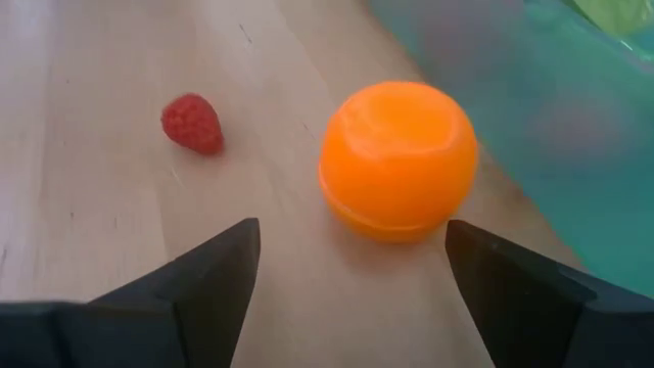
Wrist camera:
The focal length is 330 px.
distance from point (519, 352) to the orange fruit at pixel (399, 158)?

It's about 5.5 cm.

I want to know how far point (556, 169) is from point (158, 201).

Close to 16.1 cm.

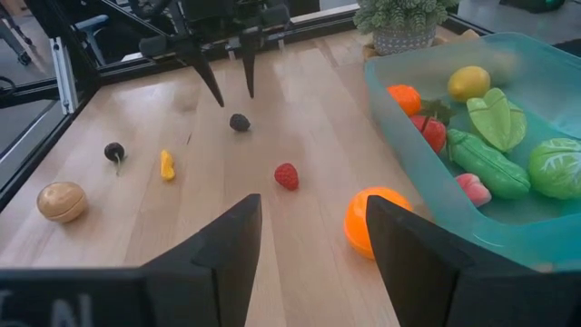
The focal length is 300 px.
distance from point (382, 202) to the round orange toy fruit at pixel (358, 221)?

It's about 13.5 cm.

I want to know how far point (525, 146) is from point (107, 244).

Close to 43.5 cm.

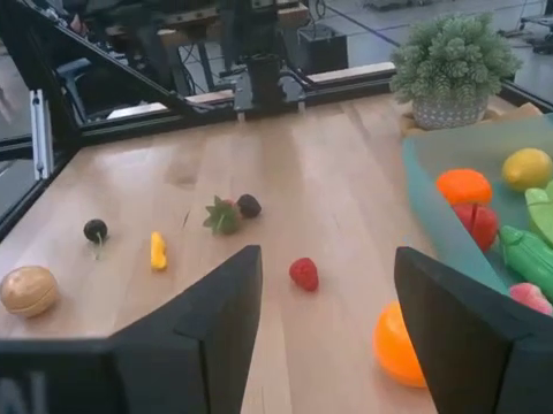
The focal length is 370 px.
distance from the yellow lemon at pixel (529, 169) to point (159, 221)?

It's about 39.9 cm.

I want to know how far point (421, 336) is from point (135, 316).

Close to 29.3 cm.

